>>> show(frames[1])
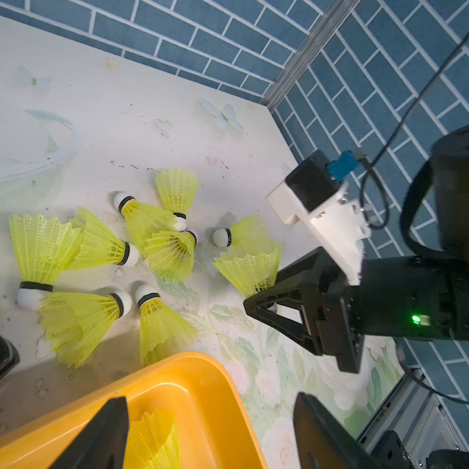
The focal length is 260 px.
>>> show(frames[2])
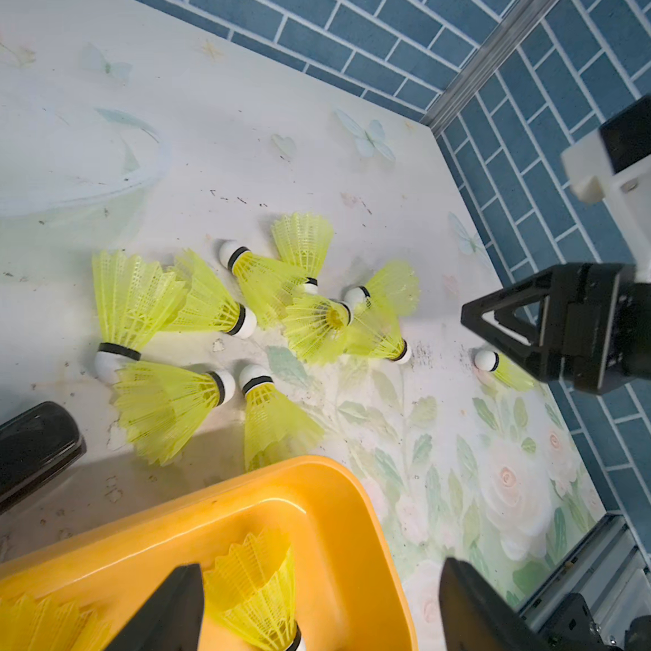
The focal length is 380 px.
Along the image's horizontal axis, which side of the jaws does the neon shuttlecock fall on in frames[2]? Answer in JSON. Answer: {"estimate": "left"}
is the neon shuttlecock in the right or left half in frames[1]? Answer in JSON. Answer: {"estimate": "left"}
